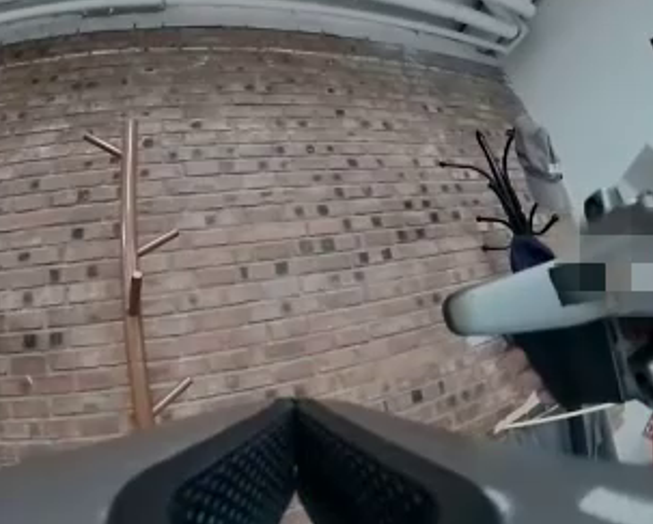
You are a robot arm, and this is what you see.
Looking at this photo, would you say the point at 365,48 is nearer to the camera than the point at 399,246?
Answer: No
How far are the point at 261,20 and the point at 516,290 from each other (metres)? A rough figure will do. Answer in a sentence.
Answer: The estimated distance from the point at 516,290 to the point at 261,20 is 1.55 metres.
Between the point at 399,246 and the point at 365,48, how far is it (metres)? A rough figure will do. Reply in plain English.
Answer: Straight-line distance, the point at 365,48 to the point at 399,246: 1.02 metres.
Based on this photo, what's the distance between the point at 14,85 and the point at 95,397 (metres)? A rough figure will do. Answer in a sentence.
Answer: The direct distance between the point at 14,85 and the point at 95,397 works out to 1.13 metres.
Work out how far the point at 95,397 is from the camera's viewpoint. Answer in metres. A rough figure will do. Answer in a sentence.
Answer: From the viewpoint of this photo, the point at 95,397 is 0.67 metres away.
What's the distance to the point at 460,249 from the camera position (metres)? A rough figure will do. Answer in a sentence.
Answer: Looking through the camera, the point at 460,249 is about 1.20 metres away.
